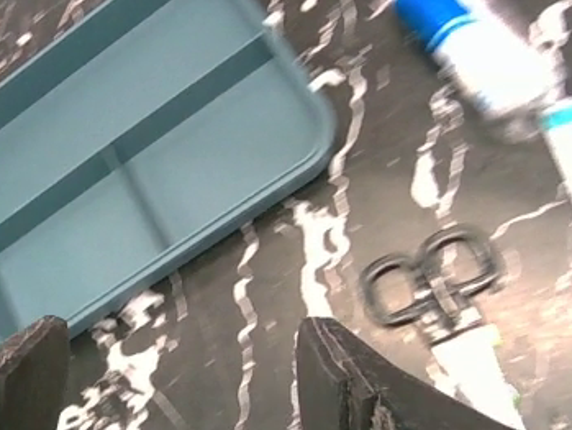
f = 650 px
The distance from the camera to point (x=302, y=7) is 36 centimeters.
distance from point (x=174, y=332) to point (x=130, y=79) is roughly 15 centimeters
Seen from the camera, point (x=130, y=79) lies at a depth of 38 centimeters.
